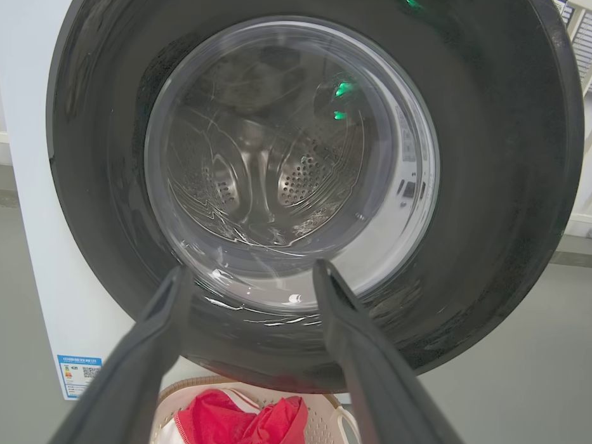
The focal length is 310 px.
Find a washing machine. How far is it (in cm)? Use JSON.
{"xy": [257, 134], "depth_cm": 36.8}
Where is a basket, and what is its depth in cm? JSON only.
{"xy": [325, 423], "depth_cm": 44.4}
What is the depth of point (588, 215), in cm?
118.0
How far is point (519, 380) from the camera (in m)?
0.688
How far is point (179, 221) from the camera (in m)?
0.383
